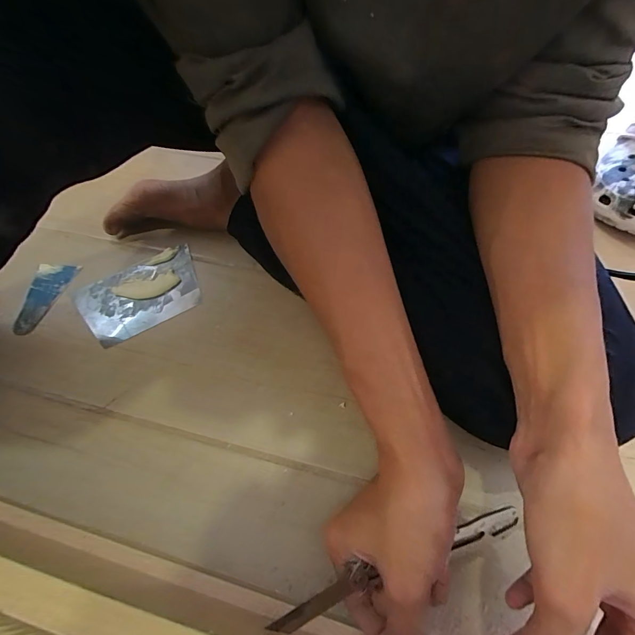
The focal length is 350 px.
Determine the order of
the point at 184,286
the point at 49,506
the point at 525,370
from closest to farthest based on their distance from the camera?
the point at 525,370
the point at 49,506
the point at 184,286

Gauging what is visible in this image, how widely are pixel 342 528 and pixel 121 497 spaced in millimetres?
198

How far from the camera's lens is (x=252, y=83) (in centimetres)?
20.4

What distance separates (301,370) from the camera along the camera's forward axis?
1.164ft

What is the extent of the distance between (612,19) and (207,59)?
23.0 cm

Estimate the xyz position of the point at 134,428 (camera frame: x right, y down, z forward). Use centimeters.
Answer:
(-17.1, 10.4, 32.8)

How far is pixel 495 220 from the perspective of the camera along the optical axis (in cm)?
25.1

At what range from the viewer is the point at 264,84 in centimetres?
20.5

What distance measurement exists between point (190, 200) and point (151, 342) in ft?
0.579

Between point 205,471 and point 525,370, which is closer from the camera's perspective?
point 525,370

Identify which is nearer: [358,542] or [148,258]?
[358,542]

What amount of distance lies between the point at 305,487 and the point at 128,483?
0.154 m

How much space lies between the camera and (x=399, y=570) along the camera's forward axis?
7.64 inches

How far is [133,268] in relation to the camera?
426 millimetres

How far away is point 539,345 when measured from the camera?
0.206 m

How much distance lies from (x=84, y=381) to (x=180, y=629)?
25.8cm

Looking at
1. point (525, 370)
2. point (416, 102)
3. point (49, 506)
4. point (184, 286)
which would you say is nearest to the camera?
point (525, 370)

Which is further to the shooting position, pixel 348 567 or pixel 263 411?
pixel 263 411

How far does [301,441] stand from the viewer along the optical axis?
31.9cm

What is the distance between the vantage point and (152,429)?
1.073 feet

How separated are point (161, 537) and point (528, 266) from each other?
0.333 meters

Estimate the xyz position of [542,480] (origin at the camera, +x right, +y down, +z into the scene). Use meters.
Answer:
(0.111, 0.081, 0.174)

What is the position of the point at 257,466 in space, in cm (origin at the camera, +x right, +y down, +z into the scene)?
(-5.3, 13.1, 30.8)
